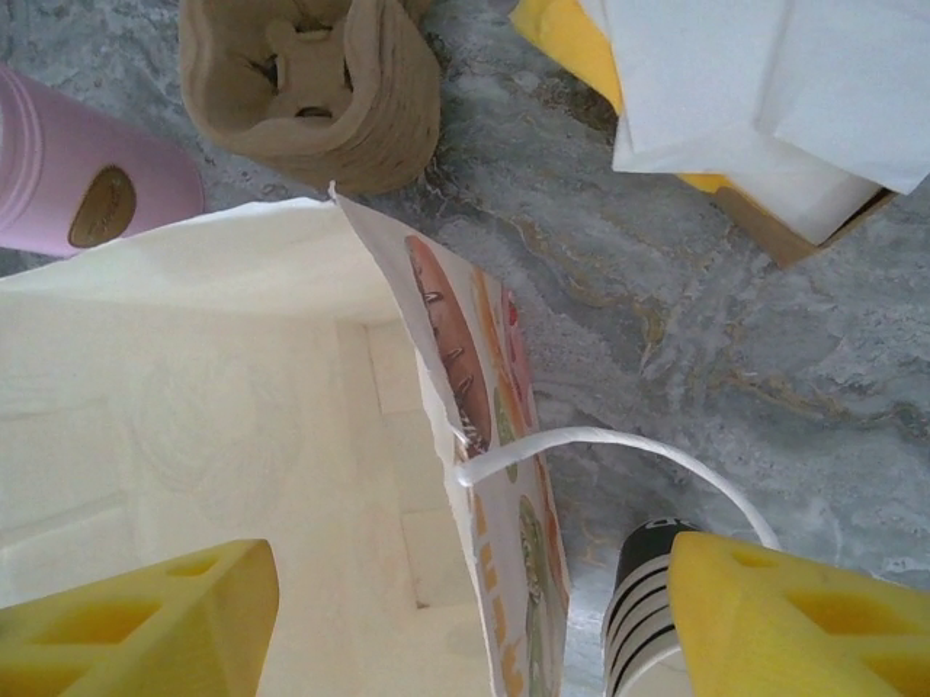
(1) If this photo were printed on thin paper and viewed through the back against a light, would the brown pulp cup carrier at (313, 87) appear to the left or right of the pink cup at (73, 174)?
Solution: left
(2) To set a block down between the pink cup at (73, 174) and the brown pulp cup carrier at (313, 87) in the image, which side of the brown pulp cup carrier at (313, 87) should it go on, right or left?
Solution: left
